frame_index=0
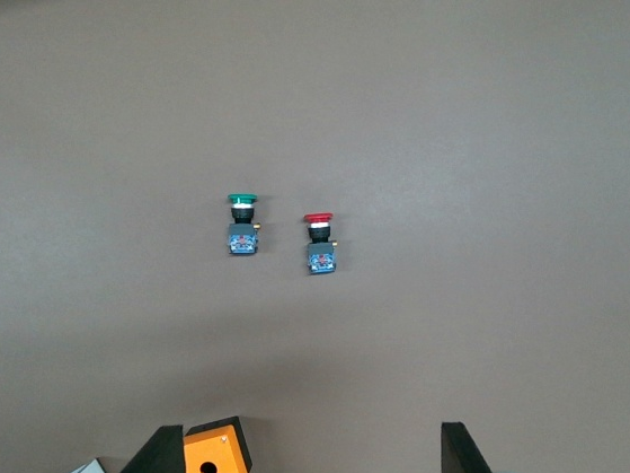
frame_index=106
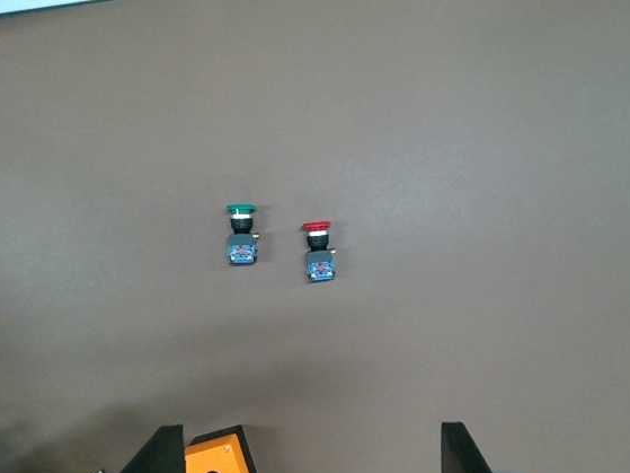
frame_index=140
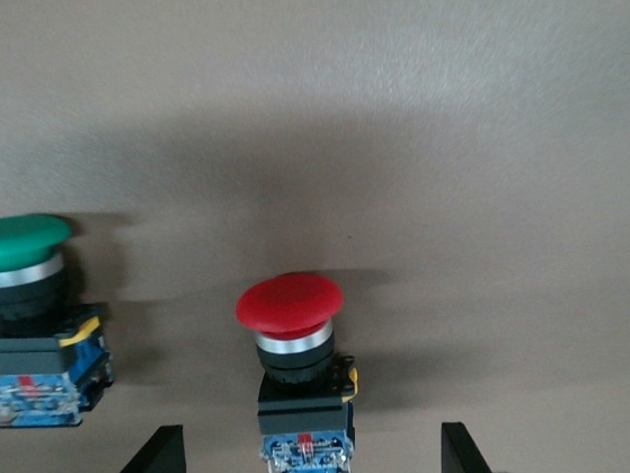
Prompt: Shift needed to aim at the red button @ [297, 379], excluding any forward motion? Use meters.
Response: left: 0.006 / up: 0.020

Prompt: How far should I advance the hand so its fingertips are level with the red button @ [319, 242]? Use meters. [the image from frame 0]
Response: 0.414

